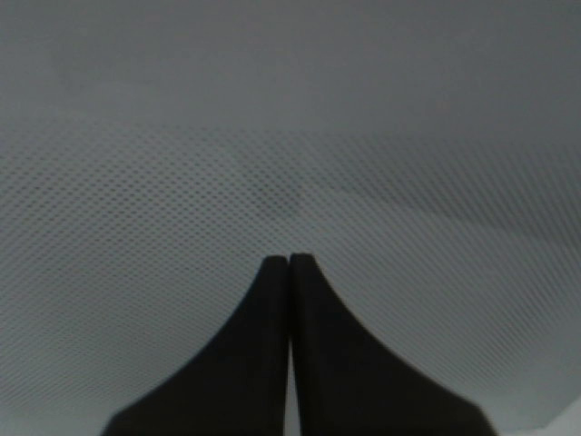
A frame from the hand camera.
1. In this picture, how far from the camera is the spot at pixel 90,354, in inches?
Approximately 9.3 in.
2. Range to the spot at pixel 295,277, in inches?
Approximately 4.1 in.
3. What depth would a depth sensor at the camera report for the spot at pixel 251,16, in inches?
Approximately 6.4 in.
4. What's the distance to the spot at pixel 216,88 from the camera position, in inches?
Approximately 6.9 in.
